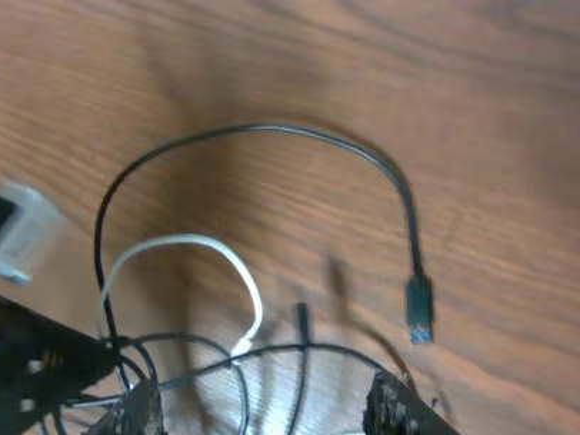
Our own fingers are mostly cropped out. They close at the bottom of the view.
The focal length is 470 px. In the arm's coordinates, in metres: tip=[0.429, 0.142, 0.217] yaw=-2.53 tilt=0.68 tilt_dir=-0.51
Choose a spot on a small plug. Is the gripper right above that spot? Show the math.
Small plug: pixel (419, 299)
Where the gripper would land: (371, 366)
Error right in the image ≈ 0.032 m
Error up in the image ≈ 0.042 m
Image right, in the arm's axes = (cos(yaw), sin(yaw)) = (cos(-2.53), sin(-2.53)) = (-0.819, -0.574)
Image up, in the arm's axes = (-sin(yaw), cos(yaw)) = (0.574, -0.819)
Move = error right * image right + error up * image up = 0.032 * (-0.819, -0.574) + 0.042 * (0.574, -0.819) = (-0.002, -0.053) m
Target = tip + move = (0.429, 0.142) + (-0.002, -0.053) = (0.427, 0.089) m
Length of the move = sqrt((-0.002)^2 + (-0.053)^2) = 0.053 m
Lined up (within 0.02 m)? 0.053 >= 0.02, so no
